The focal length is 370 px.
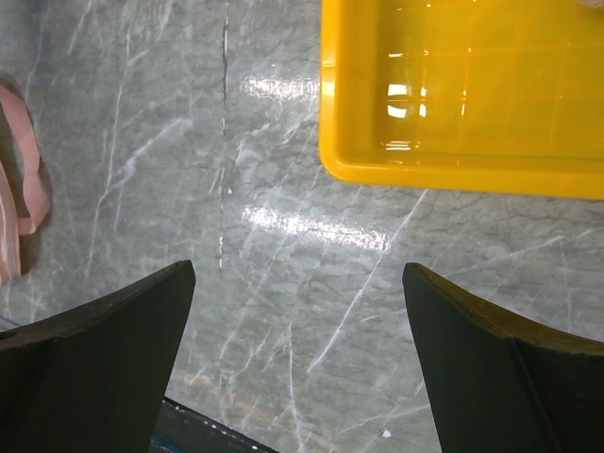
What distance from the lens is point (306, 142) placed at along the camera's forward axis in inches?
11.14

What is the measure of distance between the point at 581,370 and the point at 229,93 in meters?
0.299

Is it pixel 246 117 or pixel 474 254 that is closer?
pixel 474 254

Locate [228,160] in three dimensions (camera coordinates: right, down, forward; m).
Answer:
(-0.068, -0.054, 0.316)

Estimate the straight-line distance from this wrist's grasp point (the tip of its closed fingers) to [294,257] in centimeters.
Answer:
16.0

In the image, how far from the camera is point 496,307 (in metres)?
0.096

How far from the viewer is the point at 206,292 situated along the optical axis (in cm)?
36.1

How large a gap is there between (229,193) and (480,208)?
0.199 meters

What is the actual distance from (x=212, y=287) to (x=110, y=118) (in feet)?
0.641

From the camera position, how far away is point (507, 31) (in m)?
0.213

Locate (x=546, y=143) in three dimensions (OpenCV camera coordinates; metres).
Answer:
(0.140, -0.048, 0.216)

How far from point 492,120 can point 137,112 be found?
0.995 ft

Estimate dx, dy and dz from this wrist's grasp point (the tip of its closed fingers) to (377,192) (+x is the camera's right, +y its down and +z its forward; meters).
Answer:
(0.054, -0.042, 0.119)

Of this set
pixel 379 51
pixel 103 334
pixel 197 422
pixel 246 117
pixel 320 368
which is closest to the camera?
pixel 103 334

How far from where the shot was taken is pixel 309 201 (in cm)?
29.3

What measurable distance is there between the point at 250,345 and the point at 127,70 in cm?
28.2

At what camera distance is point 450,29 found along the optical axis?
225mm

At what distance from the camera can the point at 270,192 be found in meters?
0.306

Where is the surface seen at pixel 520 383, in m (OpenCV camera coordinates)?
(0.038, 0.029, 0.067)

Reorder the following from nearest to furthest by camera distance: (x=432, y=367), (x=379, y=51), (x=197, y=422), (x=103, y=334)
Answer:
(x=103, y=334) → (x=432, y=367) → (x=379, y=51) → (x=197, y=422)

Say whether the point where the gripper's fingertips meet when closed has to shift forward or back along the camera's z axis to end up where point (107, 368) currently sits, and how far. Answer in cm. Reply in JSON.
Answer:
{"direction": "back", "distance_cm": 6.1}

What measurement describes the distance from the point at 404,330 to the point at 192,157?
23.2 centimetres

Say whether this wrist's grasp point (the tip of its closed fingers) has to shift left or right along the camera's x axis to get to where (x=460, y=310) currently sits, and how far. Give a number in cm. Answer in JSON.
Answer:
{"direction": "right", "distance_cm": 4.4}

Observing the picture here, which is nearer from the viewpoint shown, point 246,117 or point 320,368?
point 246,117

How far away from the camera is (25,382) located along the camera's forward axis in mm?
64

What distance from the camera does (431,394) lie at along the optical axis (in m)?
0.116

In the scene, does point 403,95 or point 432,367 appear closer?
point 432,367
